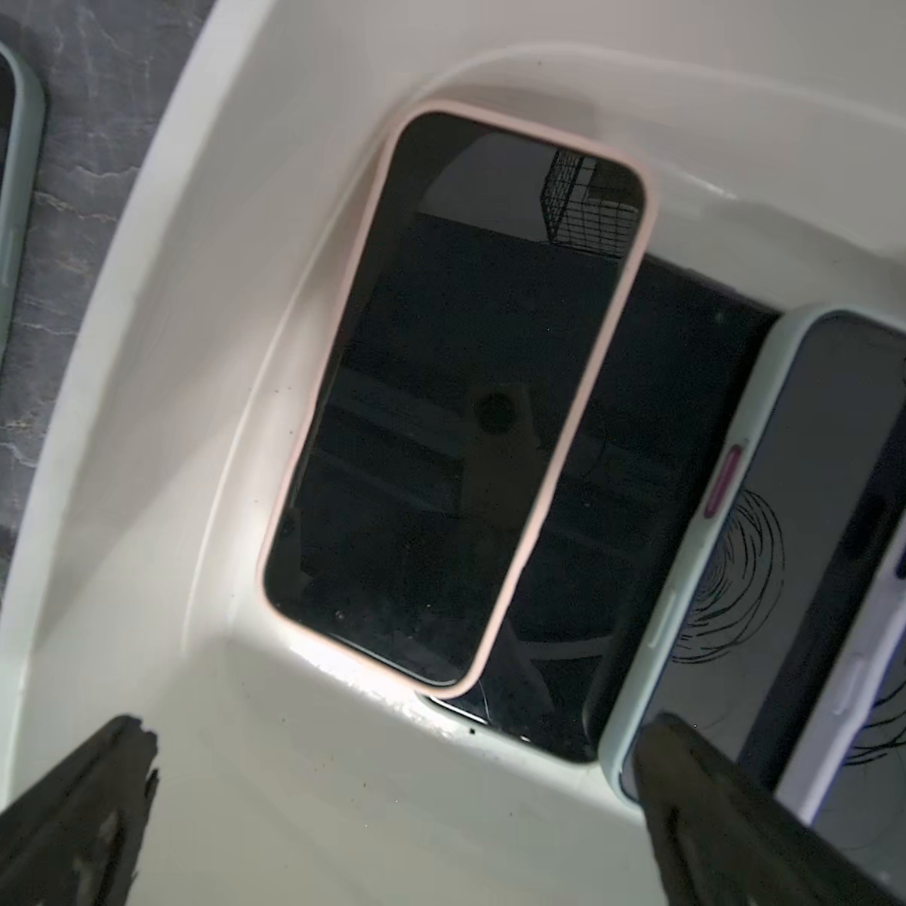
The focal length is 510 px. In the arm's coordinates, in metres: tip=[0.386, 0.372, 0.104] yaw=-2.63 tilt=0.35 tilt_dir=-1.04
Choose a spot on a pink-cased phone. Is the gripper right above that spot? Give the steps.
Pink-cased phone: at (457, 393)
Spot straight below the gripper: (399, 610)
Offset right in the picture ~ 0.015 m
Offset up in the picture ~ 0.060 m
Picture right, in the arm's axes = (cos(yaw), sin(yaw)) = (cos(-2.63), sin(-2.63)) = (-0.872, -0.490)
Picture up, in the arm's axes = (-sin(yaw), cos(yaw)) = (0.490, -0.872)
Move = offset right * picture right + offset up * picture up = 0.015 * (-0.872, -0.490) + 0.060 * (0.490, -0.872) = (0.016, -0.060) m
Goal = tip + move = (0.386, 0.372) + (0.016, -0.060) = (0.402, 0.312) m
Length of the move = sqrt(0.016**2 + (-0.060)**2) = 0.062 m
Lined up (within 0.02 m)? 0.062 >= 0.02, so no
